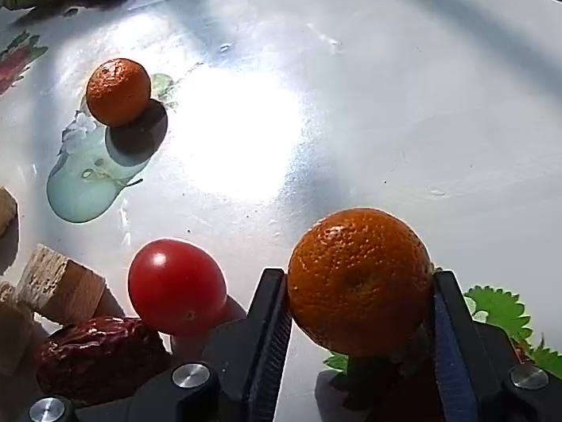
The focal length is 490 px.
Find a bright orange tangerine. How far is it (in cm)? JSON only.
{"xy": [359, 281], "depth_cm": 10.4}
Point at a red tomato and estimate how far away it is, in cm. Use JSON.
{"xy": [176, 285], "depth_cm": 12.6}
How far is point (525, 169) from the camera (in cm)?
15.8
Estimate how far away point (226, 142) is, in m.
0.194
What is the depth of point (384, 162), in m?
0.172
